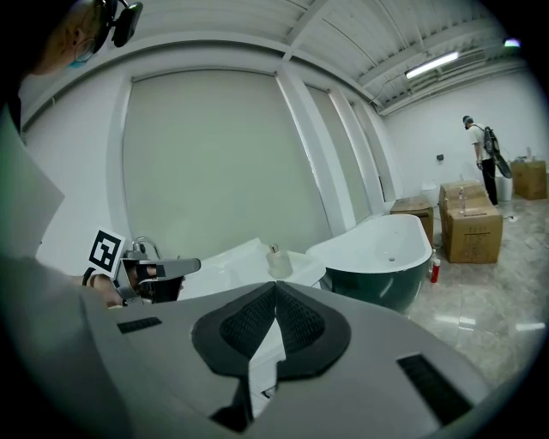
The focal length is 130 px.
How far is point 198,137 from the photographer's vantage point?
2.554ft

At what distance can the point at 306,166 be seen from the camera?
1229mm

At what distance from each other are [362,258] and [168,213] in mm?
1720

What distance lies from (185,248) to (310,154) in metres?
1.363

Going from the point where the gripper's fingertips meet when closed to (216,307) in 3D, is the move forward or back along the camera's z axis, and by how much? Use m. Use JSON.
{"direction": "back", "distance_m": 0.049}

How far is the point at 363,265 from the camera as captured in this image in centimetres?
115.3

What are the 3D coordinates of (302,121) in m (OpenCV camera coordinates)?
(0.282, -1.023, 1.162)

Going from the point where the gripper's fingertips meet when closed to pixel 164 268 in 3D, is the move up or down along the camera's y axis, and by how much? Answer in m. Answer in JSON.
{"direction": "down", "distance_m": 0.020}

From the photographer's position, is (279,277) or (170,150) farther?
(170,150)

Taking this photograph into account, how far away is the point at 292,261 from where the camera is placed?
1.410 feet

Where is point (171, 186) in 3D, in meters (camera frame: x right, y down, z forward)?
(-0.670, -0.207, 0.696)

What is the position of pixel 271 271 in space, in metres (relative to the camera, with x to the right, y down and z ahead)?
(-0.013, 0.165, 0.387)

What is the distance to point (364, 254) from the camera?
3.934 feet

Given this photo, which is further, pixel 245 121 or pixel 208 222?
pixel 245 121

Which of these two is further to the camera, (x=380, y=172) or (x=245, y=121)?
(x=380, y=172)

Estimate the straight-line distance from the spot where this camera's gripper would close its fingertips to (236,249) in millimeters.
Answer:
690

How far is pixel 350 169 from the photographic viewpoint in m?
1.591

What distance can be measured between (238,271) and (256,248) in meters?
0.250

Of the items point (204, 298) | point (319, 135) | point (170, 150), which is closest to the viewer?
point (204, 298)

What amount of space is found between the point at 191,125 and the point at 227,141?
31.4 cm

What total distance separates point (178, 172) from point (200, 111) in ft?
1.861

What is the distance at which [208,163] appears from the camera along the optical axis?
810mm

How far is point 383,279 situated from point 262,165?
105.8 cm

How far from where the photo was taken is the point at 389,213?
1287 millimetres

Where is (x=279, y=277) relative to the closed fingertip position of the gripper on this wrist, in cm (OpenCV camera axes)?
(1.8, 12.3, 26.1)

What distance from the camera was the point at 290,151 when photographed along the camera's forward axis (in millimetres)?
1147

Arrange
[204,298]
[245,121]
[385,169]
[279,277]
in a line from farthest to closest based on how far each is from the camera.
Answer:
[385,169] > [245,121] > [279,277] > [204,298]
